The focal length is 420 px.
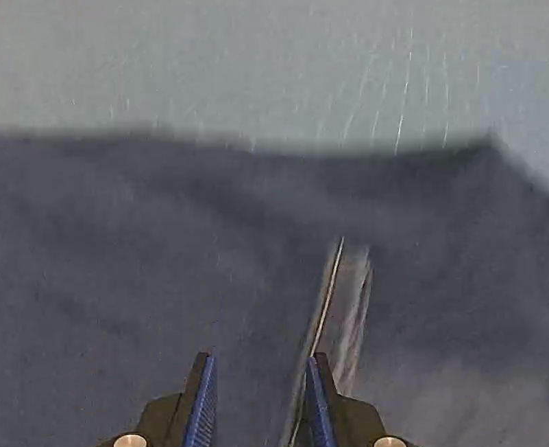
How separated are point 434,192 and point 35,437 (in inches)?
8.99

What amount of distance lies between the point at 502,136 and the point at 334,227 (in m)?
0.200

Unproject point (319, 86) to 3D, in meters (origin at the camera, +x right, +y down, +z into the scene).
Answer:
(0.036, -0.110, 0.327)

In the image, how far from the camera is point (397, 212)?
214mm

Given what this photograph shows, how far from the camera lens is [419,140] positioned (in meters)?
0.290

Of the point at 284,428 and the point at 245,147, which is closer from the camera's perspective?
the point at 284,428

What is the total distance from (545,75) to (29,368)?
55.2 cm

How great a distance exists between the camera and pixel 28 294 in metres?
0.176

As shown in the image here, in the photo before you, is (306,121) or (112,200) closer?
(112,200)

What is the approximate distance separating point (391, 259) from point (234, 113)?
16.1 cm

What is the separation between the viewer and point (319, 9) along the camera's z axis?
436 mm

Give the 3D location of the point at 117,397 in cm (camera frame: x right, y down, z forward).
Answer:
(-6.2, 6.8, 14.9)

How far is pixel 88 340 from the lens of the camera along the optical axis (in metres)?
0.164

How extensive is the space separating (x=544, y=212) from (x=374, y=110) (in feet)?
0.483

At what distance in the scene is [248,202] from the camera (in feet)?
0.705

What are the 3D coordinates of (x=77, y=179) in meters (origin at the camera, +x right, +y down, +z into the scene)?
(-0.112, -0.027, 0.224)

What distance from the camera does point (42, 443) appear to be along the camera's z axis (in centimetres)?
13.3

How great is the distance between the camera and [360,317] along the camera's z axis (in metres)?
0.177

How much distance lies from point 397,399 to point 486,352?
0.050m

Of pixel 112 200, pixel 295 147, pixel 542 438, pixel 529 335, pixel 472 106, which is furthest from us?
pixel 472 106

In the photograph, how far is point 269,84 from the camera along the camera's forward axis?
1.064 ft

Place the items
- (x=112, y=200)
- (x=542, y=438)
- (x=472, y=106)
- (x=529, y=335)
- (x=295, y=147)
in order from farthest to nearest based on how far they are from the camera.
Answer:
(x=472, y=106)
(x=295, y=147)
(x=112, y=200)
(x=529, y=335)
(x=542, y=438)

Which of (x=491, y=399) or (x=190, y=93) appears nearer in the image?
(x=491, y=399)
